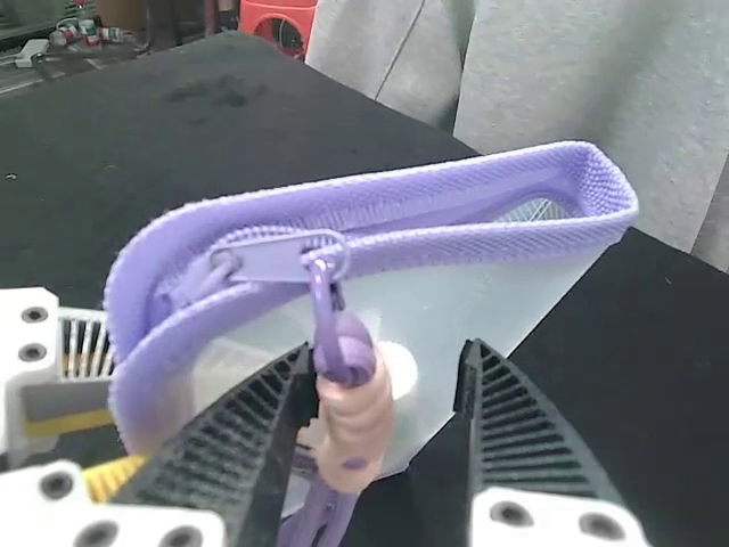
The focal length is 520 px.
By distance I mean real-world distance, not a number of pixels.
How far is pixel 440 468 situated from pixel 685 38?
0.376m

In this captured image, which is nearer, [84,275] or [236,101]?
[84,275]

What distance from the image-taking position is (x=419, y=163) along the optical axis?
43.9 cm

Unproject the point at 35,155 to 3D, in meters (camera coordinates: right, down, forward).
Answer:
(-0.275, -0.095, 0.441)

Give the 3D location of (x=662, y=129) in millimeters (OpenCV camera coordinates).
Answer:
(255, -115, 434)

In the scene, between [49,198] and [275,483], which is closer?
[275,483]

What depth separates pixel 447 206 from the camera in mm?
132

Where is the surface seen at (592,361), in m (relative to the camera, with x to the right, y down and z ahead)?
(0.146, 0.059, 0.323)

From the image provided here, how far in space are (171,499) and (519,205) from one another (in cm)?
11.1

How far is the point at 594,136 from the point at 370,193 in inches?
16.78

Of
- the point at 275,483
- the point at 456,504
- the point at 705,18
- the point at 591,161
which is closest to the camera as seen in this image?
the point at 275,483

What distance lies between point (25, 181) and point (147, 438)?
1.266 ft

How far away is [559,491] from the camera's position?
0.285 feet

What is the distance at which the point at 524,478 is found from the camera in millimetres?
90

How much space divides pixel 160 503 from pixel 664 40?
48.2 centimetres

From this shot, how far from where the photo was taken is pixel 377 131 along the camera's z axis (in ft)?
1.536

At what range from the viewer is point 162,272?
4.48 inches

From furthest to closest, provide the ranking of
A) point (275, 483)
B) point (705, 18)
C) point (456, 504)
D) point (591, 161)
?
1. point (705, 18)
2. point (456, 504)
3. point (591, 161)
4. point (275, 483)

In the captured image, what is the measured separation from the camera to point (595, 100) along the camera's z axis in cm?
46.1

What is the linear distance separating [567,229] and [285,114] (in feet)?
1.310

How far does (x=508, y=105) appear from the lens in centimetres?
50.4

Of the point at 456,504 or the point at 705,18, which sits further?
the point at 705,18

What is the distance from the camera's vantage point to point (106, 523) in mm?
72
